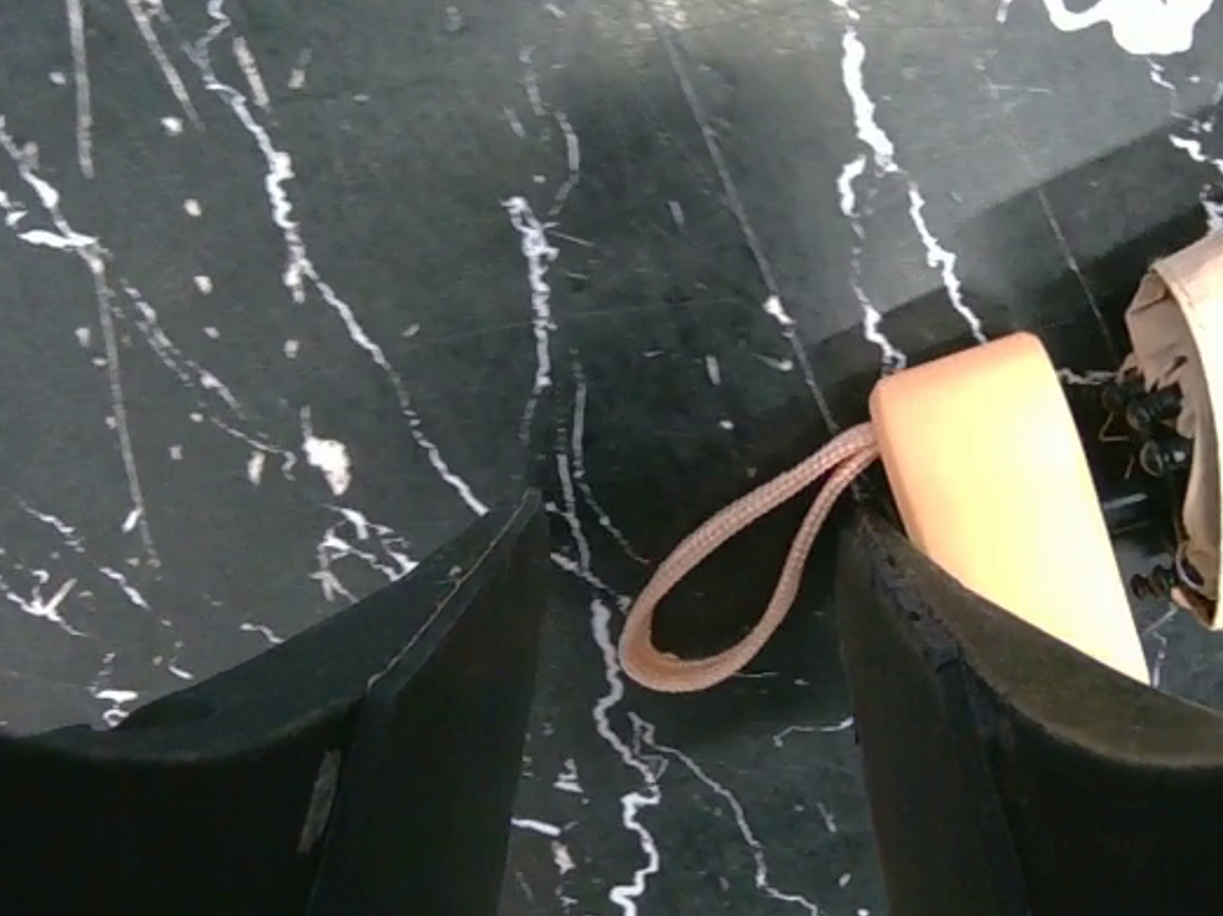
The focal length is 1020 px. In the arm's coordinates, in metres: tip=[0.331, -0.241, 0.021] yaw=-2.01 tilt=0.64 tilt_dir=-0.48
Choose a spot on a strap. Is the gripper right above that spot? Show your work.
Strap: pixel (666, 673)
Where the gripper would land: (685, 508)
Gap right in the image: about -0.003 m
Gap up in the image: about -0.026 m
Image right, in the arm's axes = (cos(yaw), sin(yaw)) = (cos(-2.01), sin(-2.01)) = (-0.425, -0.905)
Image up, in the arm's axes = (-sin(yaw), cos(yaw)) = (0.905, -0.425)
Move = gap right * image right + gap up * image up = -0.003 * (-0.425, -0.905) + (-0.026) * (0.905, -0.425) = (-0.022, 0.014) m
New position = tip + move = (0.331, -0.241) + (-0.022, 0.014) = (0.309, -0.227) m
Length of the move = sqrt((-0.022)^2 + 0.014^2) = 0.026 m
Lined up (within 0.02 m)? 0.026 >= 0.02, so no
